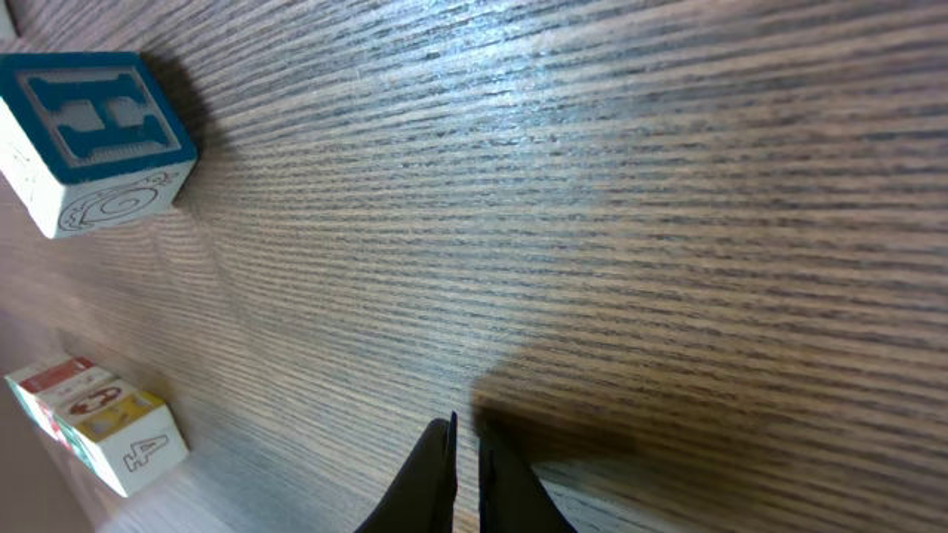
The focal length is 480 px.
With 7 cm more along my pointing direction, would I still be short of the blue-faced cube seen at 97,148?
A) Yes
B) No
B)
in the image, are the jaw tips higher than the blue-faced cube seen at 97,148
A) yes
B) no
B)
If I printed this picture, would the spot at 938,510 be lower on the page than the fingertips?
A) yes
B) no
A)
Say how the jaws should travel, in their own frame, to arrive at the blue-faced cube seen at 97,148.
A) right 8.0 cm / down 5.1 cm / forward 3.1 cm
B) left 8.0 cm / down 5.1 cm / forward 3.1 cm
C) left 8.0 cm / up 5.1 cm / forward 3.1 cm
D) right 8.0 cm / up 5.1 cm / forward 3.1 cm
C)
